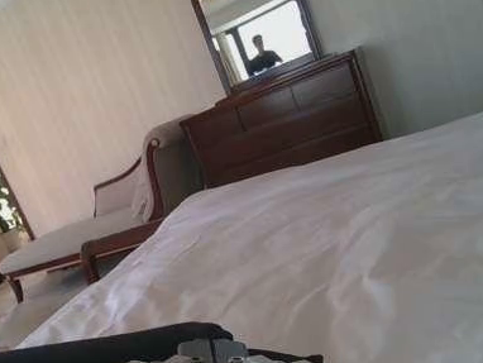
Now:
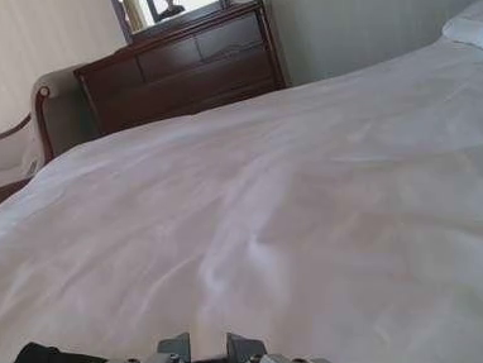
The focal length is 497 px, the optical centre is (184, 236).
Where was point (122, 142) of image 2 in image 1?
[239, 192]
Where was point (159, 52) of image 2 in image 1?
[258, 103]
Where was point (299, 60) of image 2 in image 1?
[392, 105]
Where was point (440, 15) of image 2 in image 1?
out of view
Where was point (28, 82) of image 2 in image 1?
[138, 134]
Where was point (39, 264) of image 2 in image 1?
[199, 293]
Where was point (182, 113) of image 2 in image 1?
[279, 157]
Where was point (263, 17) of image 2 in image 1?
[356, 66]
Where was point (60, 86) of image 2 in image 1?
[167, 137]
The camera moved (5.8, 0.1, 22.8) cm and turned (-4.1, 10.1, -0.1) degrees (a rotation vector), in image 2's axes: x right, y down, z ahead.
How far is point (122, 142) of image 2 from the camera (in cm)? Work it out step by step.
Match in image 1: (239, 192)
Lens distortion: small
Without the rotation = (239, 192) rotated by (4.1, -10.1, 0.1) degrees = (151, 156)
Parallax in x = 151 − 122 = 29 px
Pixels from centre = 151 − 184 = -33 px
Depth = (focal length × move right − pixels from centre × move ahead) ÷ parallax = (497 × 5.8 − (-33) × 22.8) ÷ 29 = (2882.6 − (-752.4)) ÷ 29 = 3635 ÷ 29 = 125.3 cm
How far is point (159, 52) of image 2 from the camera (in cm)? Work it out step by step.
Match in image 1: (258, 103)
Lens distortion: small
Without the rotation = (258, 103) rotated by (4.1, -10.1, 0.1) degrees = (171, 66)
Parallax in y = 66 − 52 = 14 px
Pixels from centre = 66 − 236 = -170 px
Depth = (focal length × move down − pixels from centre × move ahead) ÷ parallax = (497 × 0.1 − (-170) × 22.8) ÷ 14 = (49.7 − (-3876)) ÷ 14 = 3925.7 ÷ 14 = 280.4 cm
